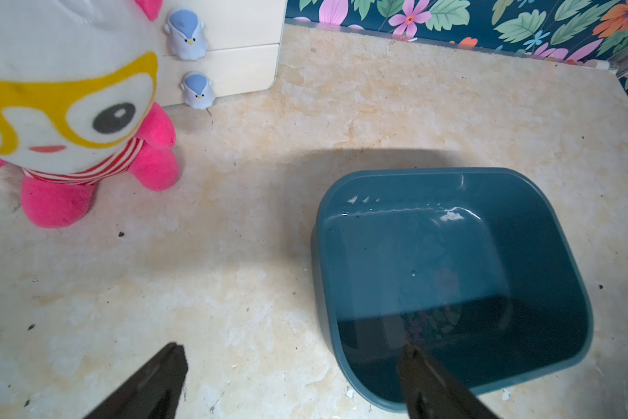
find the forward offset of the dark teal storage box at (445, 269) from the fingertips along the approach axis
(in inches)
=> 5.9 in
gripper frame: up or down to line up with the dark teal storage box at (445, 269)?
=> Down
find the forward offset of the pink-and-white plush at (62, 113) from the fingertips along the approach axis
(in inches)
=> 2.0 in
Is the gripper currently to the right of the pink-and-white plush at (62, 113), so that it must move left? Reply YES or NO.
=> YES
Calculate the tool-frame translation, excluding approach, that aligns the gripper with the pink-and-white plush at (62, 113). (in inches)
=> Left: 4.0 in / up: 3.1 in
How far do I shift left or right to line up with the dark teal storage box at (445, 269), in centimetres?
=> Right: 16.5 cm
